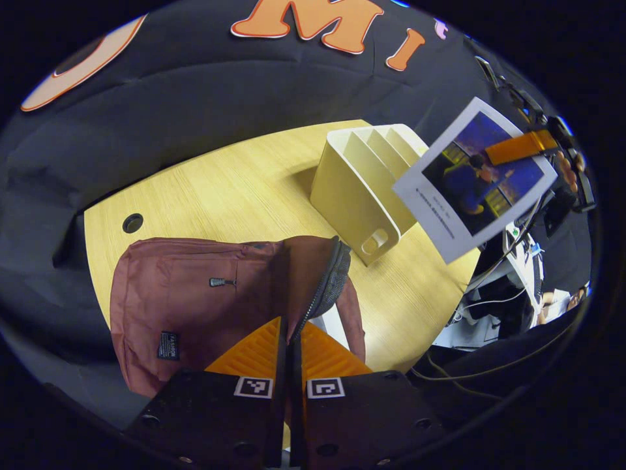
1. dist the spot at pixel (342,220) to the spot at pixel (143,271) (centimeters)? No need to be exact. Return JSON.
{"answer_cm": 40}
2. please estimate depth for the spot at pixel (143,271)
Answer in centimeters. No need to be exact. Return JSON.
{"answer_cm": 25}
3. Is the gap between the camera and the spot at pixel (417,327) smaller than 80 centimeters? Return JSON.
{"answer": true}
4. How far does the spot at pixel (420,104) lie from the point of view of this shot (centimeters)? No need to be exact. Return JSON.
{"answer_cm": 81}
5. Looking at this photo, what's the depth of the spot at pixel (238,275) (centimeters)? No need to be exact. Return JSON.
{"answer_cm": 31}
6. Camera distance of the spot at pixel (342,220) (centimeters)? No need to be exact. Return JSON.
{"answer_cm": 44}
